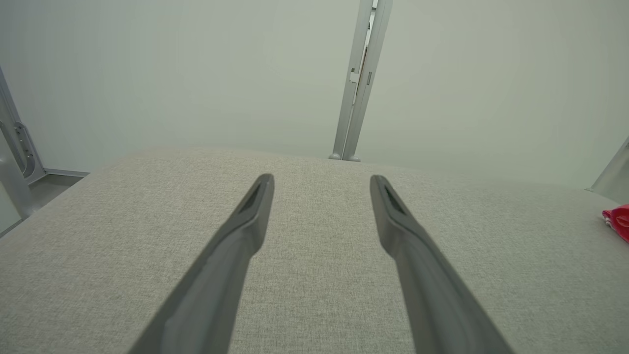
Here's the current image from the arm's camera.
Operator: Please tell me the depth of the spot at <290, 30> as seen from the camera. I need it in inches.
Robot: 24.3 inches.
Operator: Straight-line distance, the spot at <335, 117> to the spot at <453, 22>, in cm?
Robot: 38.8 centimetres.
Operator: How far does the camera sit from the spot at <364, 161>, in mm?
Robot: 803 millimetres.
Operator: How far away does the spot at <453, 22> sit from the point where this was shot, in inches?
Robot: 24.1 inches.
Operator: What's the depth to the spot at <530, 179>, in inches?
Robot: 33.2 inches.
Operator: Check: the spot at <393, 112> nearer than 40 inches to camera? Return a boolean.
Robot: True
